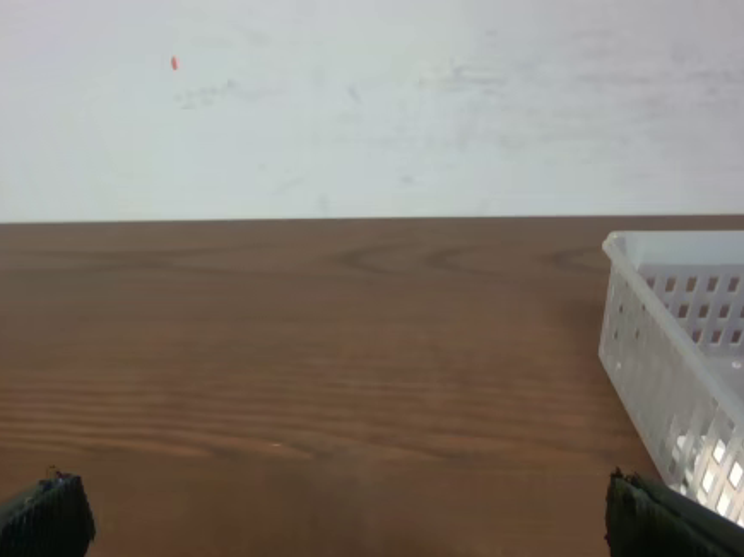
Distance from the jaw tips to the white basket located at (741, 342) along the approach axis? 10 inches
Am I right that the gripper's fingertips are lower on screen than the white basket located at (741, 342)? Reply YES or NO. YES
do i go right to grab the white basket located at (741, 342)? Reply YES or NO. YES
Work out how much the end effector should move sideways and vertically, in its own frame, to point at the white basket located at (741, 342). right: 11 inches and down: 5 inches
